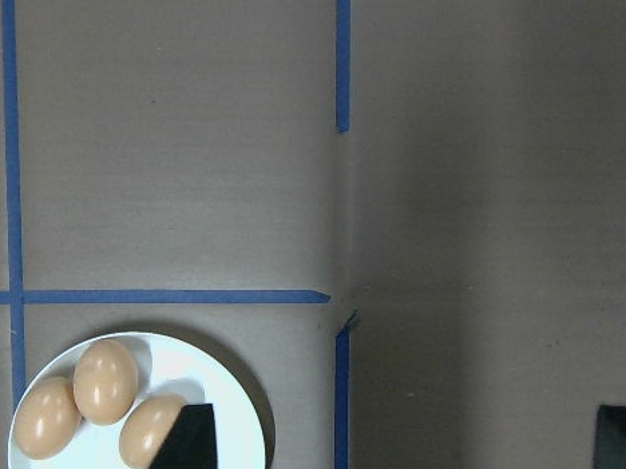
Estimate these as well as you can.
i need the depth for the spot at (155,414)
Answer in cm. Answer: Approximately 44.3 cm
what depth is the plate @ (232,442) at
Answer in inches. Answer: Approximately 18.3 in
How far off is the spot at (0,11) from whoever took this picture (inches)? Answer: Approximately 17.8 in
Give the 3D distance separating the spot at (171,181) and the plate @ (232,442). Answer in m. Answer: Approximately 0.198 m
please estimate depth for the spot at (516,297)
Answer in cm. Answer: Approximately 45.1 cm
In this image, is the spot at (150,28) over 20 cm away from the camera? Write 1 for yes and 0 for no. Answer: 1
